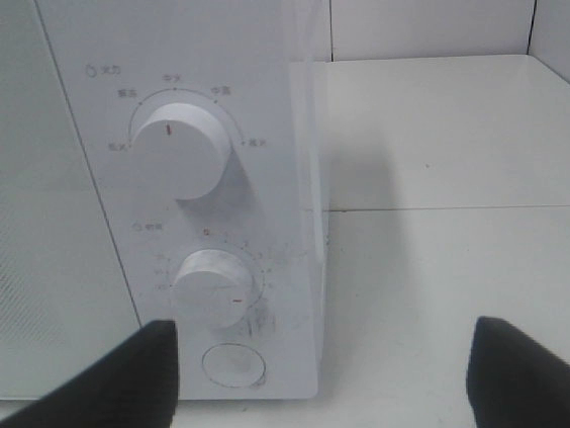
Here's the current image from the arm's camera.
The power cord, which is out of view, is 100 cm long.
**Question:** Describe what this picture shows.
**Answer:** A pale appliance that looks like a microwave, with two dials on its front, stands beside white panels, and two dark gripper tips show at the bottom.

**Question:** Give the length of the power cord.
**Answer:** The power cord is 100 cm long.

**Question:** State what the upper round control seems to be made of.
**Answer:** It seems to be made of white plastic.

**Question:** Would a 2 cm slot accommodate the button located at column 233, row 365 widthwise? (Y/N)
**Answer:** N

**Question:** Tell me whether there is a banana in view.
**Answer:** No, there isn't.

